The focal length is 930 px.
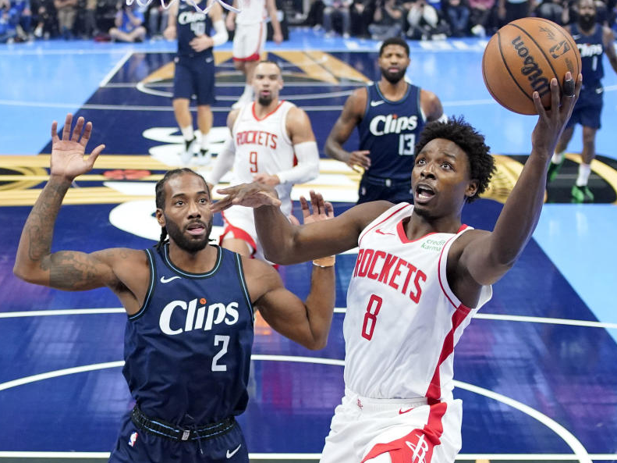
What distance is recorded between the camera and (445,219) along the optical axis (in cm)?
398

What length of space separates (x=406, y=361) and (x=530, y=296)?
430 cm

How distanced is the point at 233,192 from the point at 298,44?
1956 cm

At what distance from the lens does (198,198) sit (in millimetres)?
4040

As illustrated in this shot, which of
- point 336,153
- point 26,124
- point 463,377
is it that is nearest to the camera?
point 463,377

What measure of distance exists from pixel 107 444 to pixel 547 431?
268cm

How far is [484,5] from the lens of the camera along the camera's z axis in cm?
2373

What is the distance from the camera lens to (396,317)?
382 cm

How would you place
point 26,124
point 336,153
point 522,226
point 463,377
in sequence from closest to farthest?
point 522,226 < point 463,377 < point 336,153 < point 26,124

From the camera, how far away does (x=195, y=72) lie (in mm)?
11625

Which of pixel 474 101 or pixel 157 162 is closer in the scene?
pixel 157 162

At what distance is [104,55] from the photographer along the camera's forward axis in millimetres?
21362

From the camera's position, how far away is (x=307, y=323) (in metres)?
4.14

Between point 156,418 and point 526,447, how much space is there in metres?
2.58

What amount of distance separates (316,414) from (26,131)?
9.23 m

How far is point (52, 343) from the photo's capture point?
6.85m

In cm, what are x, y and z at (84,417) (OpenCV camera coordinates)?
(-141, 117, 583)

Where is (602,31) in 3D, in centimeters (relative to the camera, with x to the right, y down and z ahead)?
(324, -220, 1026)

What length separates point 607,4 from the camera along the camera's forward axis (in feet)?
77.8

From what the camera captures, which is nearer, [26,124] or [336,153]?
[336,153]

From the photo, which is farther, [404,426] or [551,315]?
[551,315]

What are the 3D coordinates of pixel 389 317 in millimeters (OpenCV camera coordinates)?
(336, 356, 3844)

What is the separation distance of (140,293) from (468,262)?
1.38 meters
